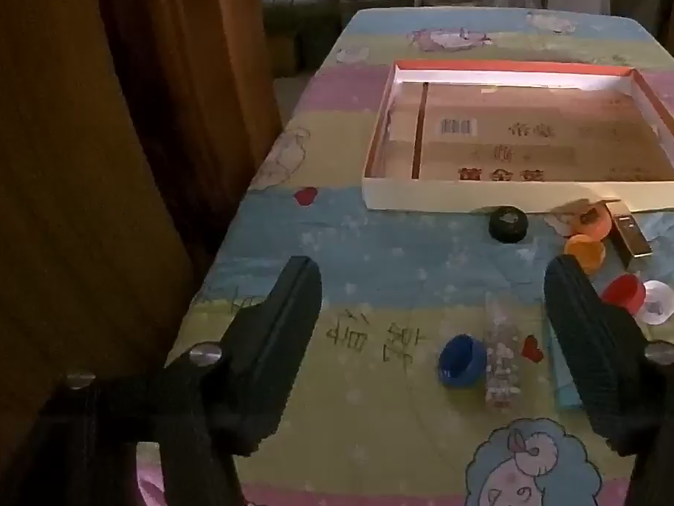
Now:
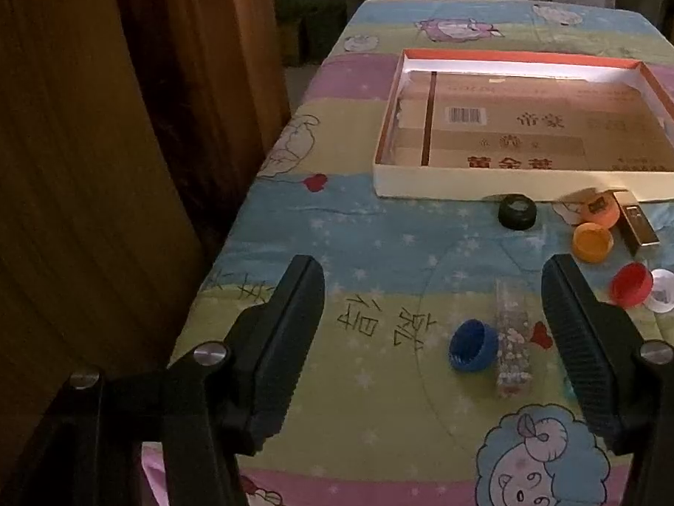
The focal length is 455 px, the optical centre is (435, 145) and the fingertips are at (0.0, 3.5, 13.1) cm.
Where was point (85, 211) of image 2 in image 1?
[72, 230]
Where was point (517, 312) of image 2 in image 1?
[507, 327]
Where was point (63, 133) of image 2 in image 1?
[48, 152]
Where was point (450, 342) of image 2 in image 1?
[439, 357]
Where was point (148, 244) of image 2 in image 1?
[137, 262]
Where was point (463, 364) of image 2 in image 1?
[452, 379]
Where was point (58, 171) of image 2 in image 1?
[44, 191]
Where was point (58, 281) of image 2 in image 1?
[46, 298]
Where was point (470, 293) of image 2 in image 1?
[460, 307]
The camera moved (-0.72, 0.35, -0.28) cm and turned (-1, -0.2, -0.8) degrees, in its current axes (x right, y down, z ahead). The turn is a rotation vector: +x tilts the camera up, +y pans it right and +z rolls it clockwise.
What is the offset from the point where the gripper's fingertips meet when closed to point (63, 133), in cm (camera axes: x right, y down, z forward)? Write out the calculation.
Same point in image 1: (48, 152)
Lens distortion: too large to triangulate
Estimated depth ≈ 16.9 cm
Right of the camera ≈ -18.4 cm
Down from the camera ≈ -0.6 cm
From the fingertips = (right, down, depth) - fingertips = (-18.4, -0.6, 16.9) - (0.0, 3.5, 13.1) = (-18.4, -4.1, 3.8) cm
Between the fingers? no
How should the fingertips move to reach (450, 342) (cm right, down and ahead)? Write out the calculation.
Same point in image 1: (439, 357)
Lens distortion: too large to triangulate
Estimated depth ≈ 25.0 cm
Right of the camera ≈ 0.9 cm
Down from the camera ≈ 11.6 cm
From the fingertips = (right, down, depth) - fingertips = (0.9, 11.6, 25.0) - (0.0, 3.5, 13.1) = (0.9, 8.1, 11.9) cm
Between the fingers? no
